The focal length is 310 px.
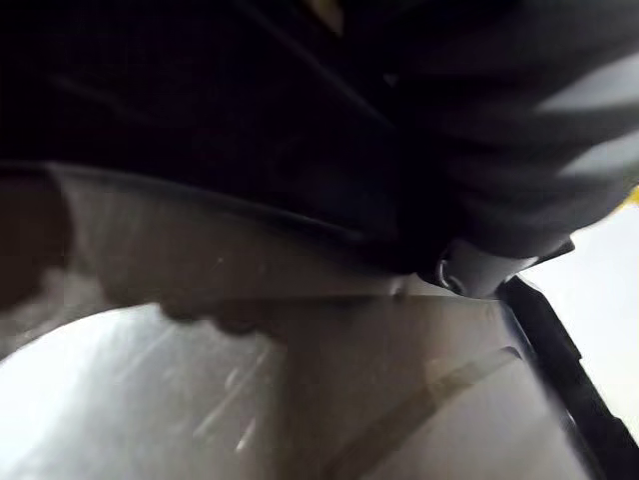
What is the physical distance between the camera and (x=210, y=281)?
68mm

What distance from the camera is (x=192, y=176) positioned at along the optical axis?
0.216ft

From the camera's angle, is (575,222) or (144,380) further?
(575,222)

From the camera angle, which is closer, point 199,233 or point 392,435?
point 199,233

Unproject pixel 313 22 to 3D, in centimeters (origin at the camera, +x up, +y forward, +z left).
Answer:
(5.4, 7.2, 0.3)

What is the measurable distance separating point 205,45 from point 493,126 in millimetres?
62

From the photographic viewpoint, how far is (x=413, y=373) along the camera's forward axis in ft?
0.359

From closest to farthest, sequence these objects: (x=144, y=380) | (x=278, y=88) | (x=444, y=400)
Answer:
(x=144, y=380) → (x=278, y=88) → (x=444, y=400)

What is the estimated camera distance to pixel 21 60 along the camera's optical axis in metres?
0.048

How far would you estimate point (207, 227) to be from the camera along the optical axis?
7.0cm

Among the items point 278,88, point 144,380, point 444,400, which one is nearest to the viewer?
point 144,380

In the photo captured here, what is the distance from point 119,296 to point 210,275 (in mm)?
17

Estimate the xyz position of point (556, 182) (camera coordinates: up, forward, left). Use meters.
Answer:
(0.017, 0.070, -0.051)

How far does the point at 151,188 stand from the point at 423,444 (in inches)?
4.04

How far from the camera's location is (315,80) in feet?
0.258

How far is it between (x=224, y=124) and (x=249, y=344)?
49 millimetres

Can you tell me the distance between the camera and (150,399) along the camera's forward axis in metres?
0.054

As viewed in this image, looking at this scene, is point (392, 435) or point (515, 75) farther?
point (392, 435)

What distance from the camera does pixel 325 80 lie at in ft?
0.259

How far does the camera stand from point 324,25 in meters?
0.074

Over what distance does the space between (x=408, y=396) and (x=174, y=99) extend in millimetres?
104

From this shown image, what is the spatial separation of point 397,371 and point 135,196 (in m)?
0.090

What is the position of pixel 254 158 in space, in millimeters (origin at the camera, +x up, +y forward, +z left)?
(24, 76, 18)
